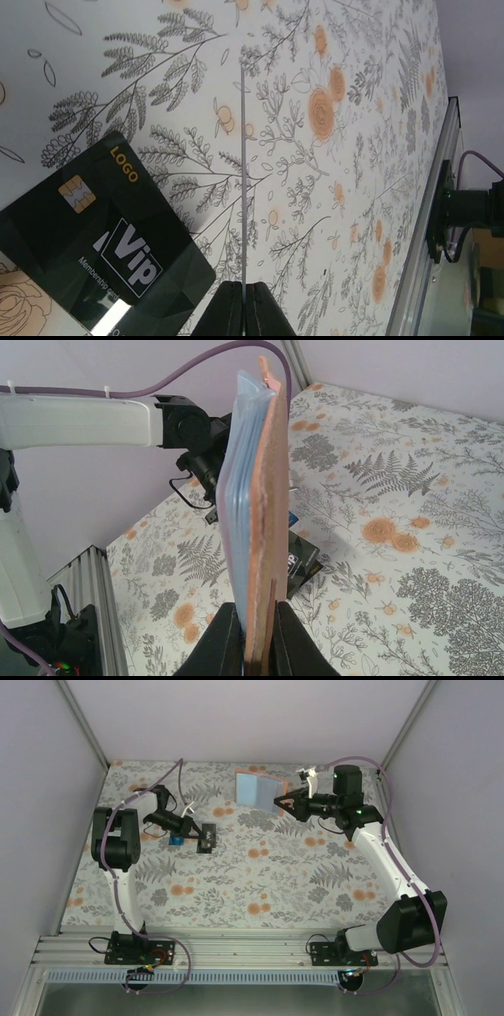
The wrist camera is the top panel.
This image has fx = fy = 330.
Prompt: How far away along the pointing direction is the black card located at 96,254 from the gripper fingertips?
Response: 2.2 cm

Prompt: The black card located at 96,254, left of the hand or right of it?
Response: Left

